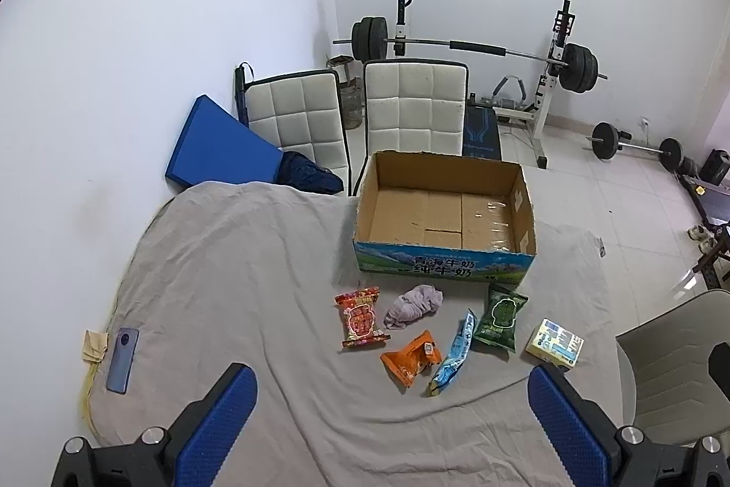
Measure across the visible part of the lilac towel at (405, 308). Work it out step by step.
Real size ≈ 11.0 cm
Endpoints: (384, 320), (440, 291)
Size in pixels = sqrt((440 - 384)^2 + (320 - 291)^2) = 63 px
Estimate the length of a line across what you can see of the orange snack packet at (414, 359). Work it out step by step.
Real size ≈ 8.2 cm
Endpoints: (391, 372), (437, 348)
Size in pixels = sqrt((437 - 391)^2 + (372 - 348)^2) = 52 px
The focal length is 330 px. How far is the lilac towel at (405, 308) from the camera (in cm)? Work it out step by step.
Depth = focal length * real size / size in pixels = 330 * 11.0 / 63 = 57.6 cm
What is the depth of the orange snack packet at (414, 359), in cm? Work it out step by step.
Depth = focal length * real size / size in pixels = 330 * 8.2 / 52 = 52.0 cm
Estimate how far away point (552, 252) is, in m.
0.645
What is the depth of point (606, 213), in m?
1.755
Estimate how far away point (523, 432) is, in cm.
44.6
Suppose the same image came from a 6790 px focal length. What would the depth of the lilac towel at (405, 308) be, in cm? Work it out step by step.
Depth = focal length * real size / size in pixels = 6790 * 11.0 / 63 = 1185.6 cm
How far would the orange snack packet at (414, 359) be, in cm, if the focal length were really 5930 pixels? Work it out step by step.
Depth = focal length * real size / size in pixels = 5930 * 8.2 / 52 = 935.1 cm
